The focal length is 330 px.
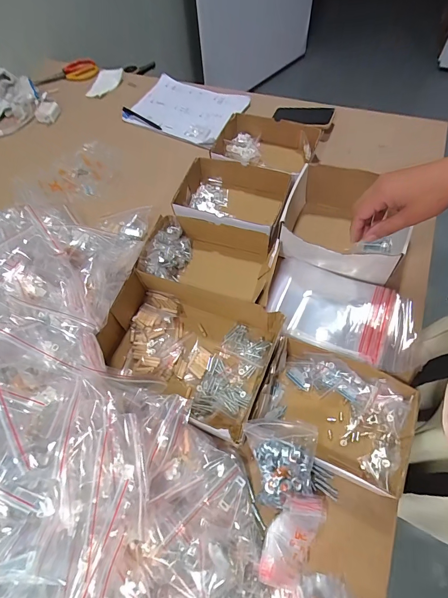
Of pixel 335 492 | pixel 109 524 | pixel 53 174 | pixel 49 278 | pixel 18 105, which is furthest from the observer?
pixel 18 105

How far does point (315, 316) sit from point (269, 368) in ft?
0.47

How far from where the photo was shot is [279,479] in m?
0.42

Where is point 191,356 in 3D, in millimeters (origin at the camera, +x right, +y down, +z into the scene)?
(-55, 98, 567)

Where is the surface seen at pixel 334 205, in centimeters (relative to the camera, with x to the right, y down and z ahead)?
(23.5, -19.9, 70.1)

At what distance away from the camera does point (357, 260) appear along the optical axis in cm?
55.7

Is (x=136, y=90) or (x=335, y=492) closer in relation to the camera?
(x=335, y=492)

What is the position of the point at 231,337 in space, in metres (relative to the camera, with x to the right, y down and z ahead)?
(0.014, 0.068, 0.578)

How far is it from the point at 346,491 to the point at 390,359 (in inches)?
8.66

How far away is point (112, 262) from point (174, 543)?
442 mm

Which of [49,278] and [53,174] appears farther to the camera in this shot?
[53,174]

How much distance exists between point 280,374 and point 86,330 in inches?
12.14

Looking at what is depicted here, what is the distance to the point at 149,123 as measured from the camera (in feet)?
2.76

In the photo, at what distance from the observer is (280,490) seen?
42.0 centimetres

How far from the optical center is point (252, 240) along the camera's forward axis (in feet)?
2.12

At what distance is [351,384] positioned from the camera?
513mm

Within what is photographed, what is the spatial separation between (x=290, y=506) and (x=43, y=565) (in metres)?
0.28

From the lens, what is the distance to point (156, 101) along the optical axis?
0.88 metres

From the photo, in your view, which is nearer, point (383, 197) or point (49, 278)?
point (383, 197)

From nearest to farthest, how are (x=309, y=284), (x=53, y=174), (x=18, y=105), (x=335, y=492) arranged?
(x=335, y=492) → (x=309, y=284) → (x=53, y=174) → (x=18, y=105)

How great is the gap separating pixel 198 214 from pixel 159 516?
1.636 ft

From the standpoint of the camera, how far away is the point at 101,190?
2.544ft

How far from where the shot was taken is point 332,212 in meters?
0.70
